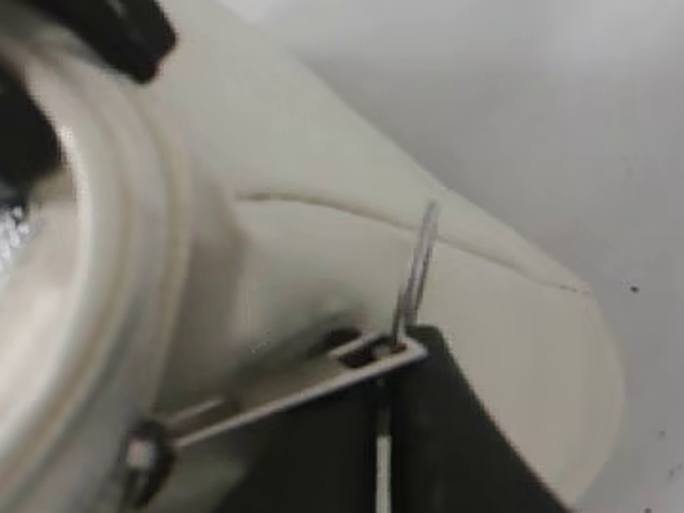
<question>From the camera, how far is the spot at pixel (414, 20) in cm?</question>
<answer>23.6</answer>
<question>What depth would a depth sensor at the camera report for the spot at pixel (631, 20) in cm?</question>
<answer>20.8</answer>
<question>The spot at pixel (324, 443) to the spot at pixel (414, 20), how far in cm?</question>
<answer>16.5</answer>
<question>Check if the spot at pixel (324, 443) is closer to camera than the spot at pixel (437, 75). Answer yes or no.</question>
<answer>yes</answer>
